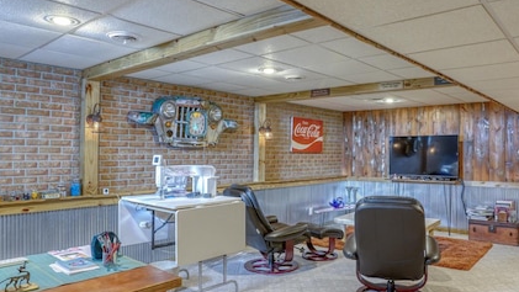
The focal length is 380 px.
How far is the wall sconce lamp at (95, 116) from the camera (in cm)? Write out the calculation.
Endpoints: (96, 103), (96, 132)
True span ~ 32.5 cm
Span in pixels = 132 - 103 = 29 px
Distance from the camera = focal length * true span / span in pixels = 380 * 32.5 / 29 = 425.9 cm
